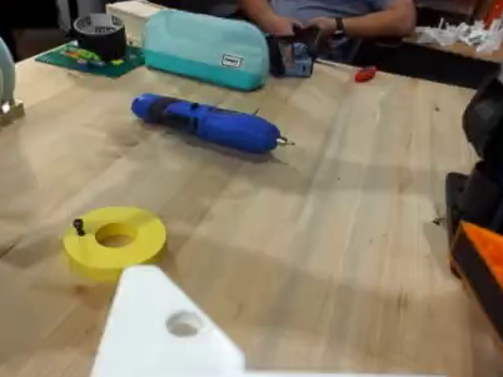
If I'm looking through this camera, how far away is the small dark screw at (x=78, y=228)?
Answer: Around 401 mm
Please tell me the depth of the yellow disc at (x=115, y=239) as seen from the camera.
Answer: Around 425 mm
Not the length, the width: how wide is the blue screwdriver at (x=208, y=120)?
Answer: Around 47 mm
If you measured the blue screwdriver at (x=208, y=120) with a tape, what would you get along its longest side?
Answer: Around 212 mm
